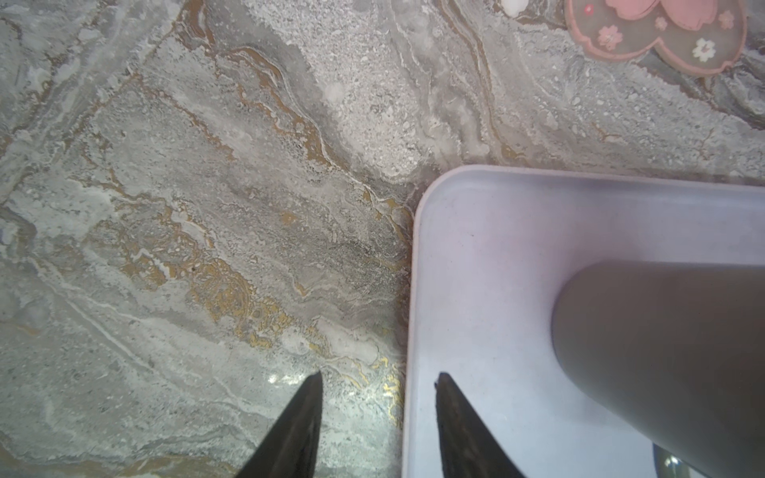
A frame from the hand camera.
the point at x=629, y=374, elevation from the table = 50 millimeters
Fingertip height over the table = 61 millimeters
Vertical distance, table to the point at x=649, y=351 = 58 millimeters
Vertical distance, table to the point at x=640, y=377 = 55 millimeters
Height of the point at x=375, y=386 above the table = 0 millimeters
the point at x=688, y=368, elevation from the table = 71 millimeters
